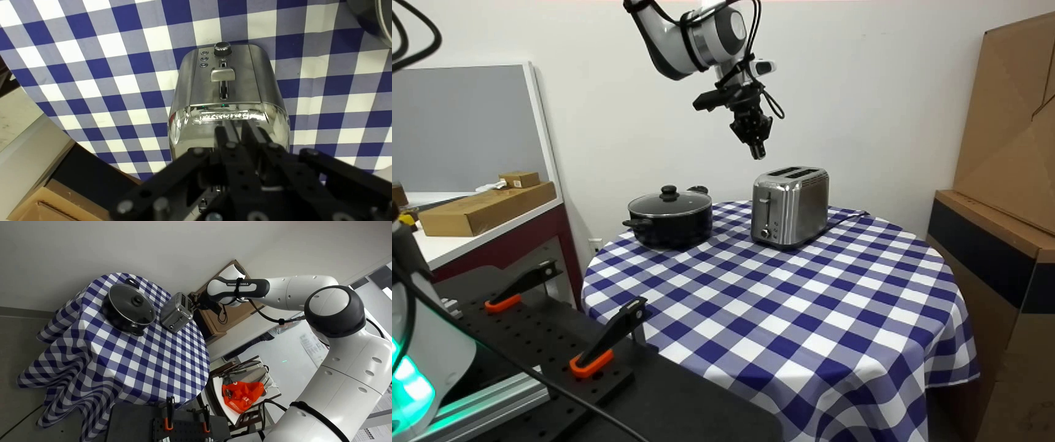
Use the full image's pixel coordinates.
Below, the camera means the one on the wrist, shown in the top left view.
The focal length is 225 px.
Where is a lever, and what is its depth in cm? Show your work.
Location: (222, 75)
Edges: (210, 75), (234, 73)
Size in the image = sqrt((234 - 210)^2 + (75 - 73)^2) = 24 px
Actual size ≈ 2.7 cm
Distance from the camera = focal length * actual size / size in the image = 225 * 2.7 / 24 = 25.3 cm
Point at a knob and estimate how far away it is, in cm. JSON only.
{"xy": [222, 50], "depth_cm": 32.3}
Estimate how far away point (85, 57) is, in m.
0.426
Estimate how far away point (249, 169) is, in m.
0.100
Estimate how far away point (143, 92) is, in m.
0.457
